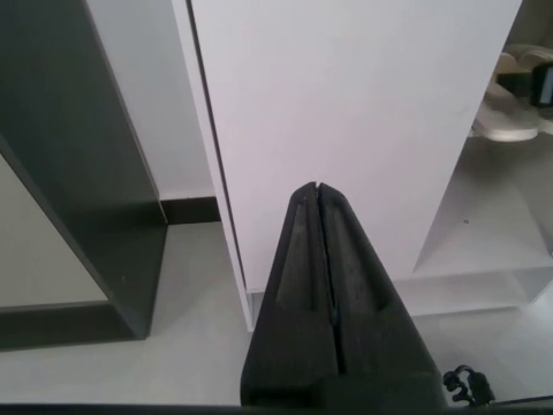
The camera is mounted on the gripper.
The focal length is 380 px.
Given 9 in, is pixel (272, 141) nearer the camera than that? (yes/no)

no

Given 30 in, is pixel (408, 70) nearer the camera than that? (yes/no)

yes

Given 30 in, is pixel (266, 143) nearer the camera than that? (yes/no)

yes

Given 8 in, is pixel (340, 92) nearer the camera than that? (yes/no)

no

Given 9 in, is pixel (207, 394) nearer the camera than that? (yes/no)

no

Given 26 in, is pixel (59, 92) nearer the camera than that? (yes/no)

yes

